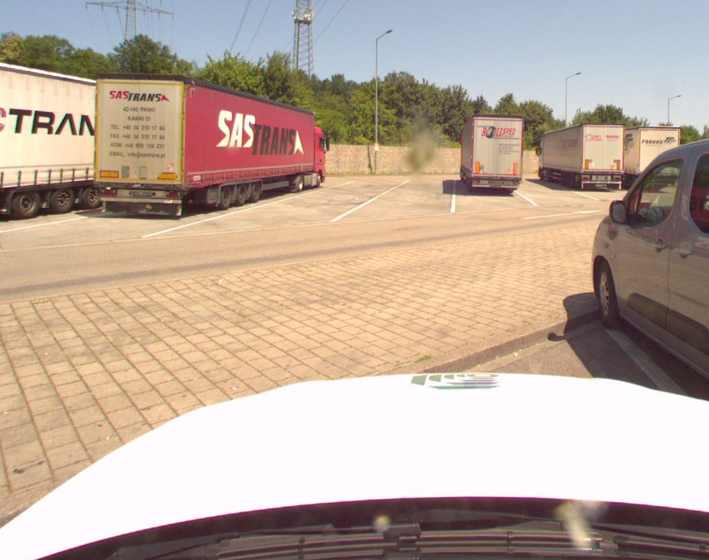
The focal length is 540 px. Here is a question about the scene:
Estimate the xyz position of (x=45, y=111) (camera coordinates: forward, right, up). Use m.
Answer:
(16.27, -8.51, 4.76)

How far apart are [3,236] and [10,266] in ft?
15.1

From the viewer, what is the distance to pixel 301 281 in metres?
6.96

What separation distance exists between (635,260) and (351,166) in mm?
43940

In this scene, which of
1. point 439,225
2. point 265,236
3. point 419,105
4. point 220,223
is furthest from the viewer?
point 419,105

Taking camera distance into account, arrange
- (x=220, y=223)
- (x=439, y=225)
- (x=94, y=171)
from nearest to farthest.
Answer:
1. (x=439, y=225)
2. (x=220, y=223)
3. (x=94, y=171)

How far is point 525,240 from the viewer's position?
989cm

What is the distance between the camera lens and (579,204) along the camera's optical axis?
71.3ft

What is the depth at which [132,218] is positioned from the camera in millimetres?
16742

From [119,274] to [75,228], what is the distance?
7.25 m

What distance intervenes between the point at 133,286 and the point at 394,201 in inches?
647

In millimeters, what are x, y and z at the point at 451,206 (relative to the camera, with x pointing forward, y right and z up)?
(20341, 3772, 2701)

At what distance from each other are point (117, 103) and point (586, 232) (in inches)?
514

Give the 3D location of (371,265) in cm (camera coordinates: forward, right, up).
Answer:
(786, 29, 21)

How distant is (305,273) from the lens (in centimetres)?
750

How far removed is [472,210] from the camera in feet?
63.5

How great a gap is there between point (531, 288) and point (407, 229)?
728cm

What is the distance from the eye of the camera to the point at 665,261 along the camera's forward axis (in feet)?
11.5

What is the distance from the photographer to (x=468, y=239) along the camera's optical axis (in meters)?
11.1

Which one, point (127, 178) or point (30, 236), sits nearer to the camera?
point (30, 236)

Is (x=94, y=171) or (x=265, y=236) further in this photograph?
(x=94, y=171)

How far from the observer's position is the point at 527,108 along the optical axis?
65411 mm

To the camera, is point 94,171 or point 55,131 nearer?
point 55,131
